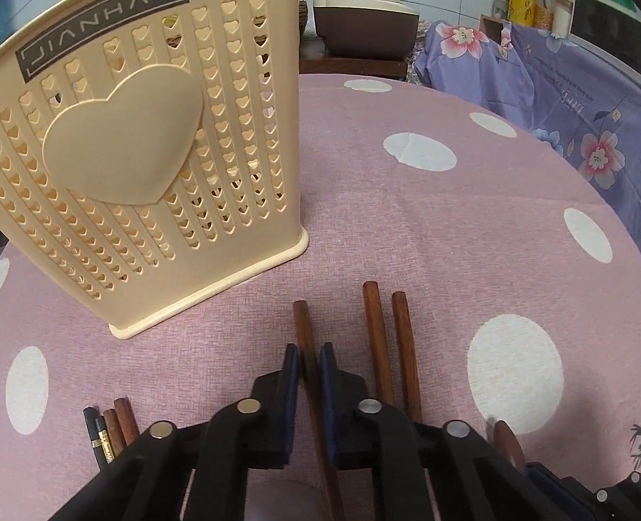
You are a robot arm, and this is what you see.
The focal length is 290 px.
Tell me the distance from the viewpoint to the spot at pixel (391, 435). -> 6.1 centimeters
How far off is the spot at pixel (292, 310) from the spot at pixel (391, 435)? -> 8.9 centimeters
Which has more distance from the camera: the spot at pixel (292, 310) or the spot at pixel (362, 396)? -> The spot at pixel (292, 310)
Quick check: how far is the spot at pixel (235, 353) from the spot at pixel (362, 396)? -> 7.1 centimeters
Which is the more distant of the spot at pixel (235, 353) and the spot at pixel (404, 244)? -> The spot at pixel (404, 244)
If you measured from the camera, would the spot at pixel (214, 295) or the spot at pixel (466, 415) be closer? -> The spot at pixel (466, 415)
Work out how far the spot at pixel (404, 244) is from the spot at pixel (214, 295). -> 11.5 centimeters
